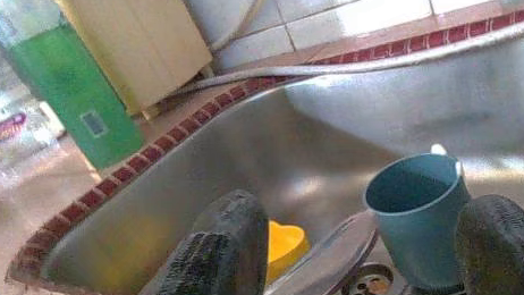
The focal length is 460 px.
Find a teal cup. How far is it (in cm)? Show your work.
Pixel: (416, 196)
Endpoints: (409, 282), (421, 154)
Span in pixels = √((421 - 409)² + (282 - 154)²) = 129 px
True span ≈ 10.5 cm
Distance from the camera = focal length × true span / span in pixels = 460 × 10.5 / 129 = 37.4 cm
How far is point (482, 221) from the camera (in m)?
0.093
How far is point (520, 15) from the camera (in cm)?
37.3
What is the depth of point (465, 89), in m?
0.408
